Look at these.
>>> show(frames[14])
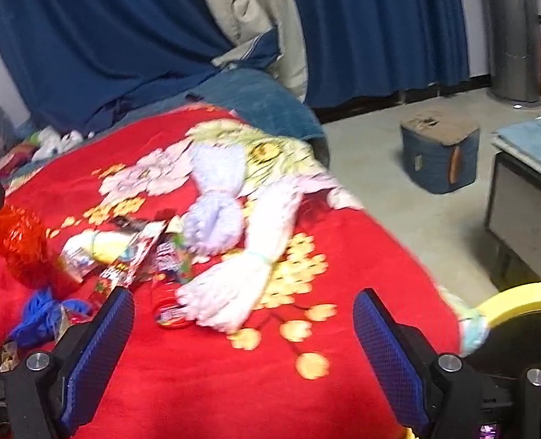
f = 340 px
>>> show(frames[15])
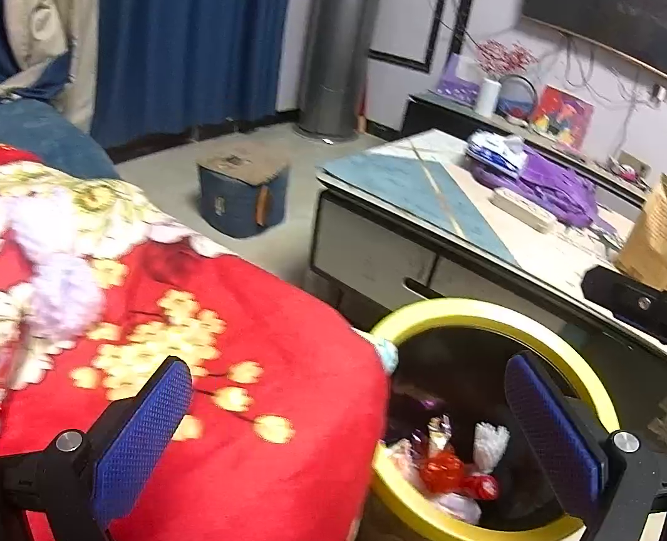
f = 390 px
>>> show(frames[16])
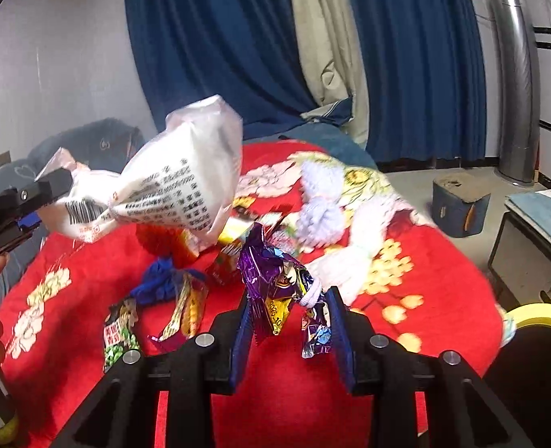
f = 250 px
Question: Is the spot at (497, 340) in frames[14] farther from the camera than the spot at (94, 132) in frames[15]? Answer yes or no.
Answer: No

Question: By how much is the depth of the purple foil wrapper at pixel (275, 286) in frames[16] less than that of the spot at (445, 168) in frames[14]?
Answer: 1027 mm

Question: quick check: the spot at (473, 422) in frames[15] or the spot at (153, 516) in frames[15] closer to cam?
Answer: The spot at (153, 516) in frames[15]

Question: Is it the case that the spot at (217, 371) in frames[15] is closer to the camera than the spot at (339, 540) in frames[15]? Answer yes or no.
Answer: No

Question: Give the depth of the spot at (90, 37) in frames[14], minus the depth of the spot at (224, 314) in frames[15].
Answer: 1076 mm

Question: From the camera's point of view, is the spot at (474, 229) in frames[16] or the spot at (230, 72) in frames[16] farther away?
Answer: The spot at (230, 72) in frames[16]

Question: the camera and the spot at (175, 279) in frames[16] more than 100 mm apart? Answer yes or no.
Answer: Yes

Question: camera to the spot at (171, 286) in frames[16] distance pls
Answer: 213 mm

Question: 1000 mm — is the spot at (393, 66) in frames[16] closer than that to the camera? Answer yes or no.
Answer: No

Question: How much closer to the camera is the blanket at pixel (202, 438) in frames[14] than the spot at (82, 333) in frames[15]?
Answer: 49 mm

